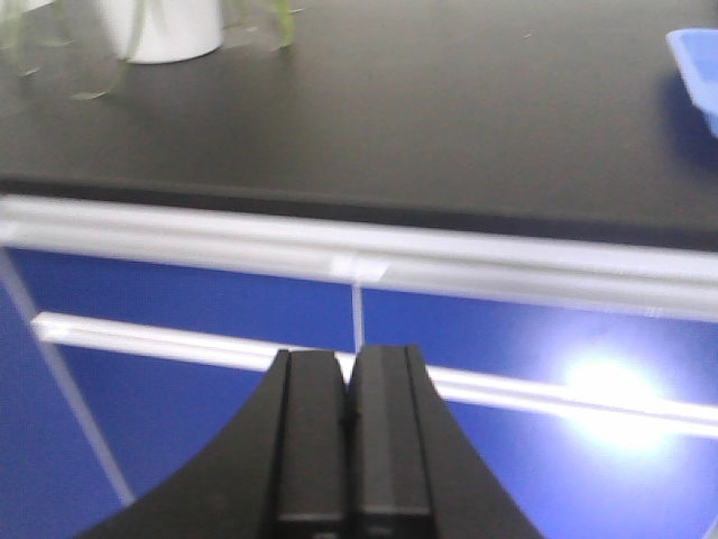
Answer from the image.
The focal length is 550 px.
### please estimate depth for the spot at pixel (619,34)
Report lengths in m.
Roughly 0.717 m

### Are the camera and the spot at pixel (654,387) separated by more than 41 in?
No

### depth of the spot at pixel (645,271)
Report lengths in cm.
Roughly 42.4 cm

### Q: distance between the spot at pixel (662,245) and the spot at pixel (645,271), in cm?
Roughly 3.3 cm

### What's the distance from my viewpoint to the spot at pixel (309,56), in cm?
Roughly 71.4 cm

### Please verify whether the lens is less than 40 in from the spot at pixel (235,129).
Yes

